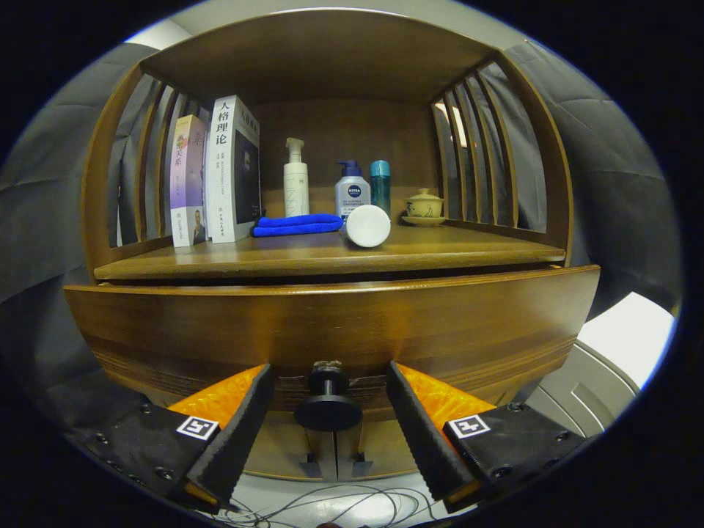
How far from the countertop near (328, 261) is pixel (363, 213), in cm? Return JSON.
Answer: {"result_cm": 6.1}
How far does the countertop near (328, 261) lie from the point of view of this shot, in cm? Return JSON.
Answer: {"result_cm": 16.3}
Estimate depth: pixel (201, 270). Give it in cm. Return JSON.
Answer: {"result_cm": 15.6}
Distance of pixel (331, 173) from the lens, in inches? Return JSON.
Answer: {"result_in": 19.2}
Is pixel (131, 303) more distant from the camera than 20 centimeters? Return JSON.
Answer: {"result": false}
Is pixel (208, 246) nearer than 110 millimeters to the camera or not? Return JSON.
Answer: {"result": false}
